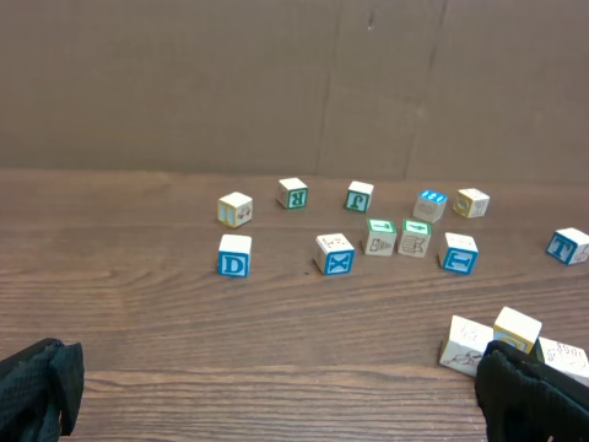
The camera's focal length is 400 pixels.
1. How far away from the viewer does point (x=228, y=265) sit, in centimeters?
It's roughly 38.6 cm from the lens.
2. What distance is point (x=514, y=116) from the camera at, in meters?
It's about 0.641 m away.
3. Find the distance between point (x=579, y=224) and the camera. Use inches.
I'd say 22.6 in.
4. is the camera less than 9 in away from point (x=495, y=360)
yes
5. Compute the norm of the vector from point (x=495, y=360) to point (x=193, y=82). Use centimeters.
It's about 55.1 cm.
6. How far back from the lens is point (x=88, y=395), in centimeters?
The depth is 26.2 cm.
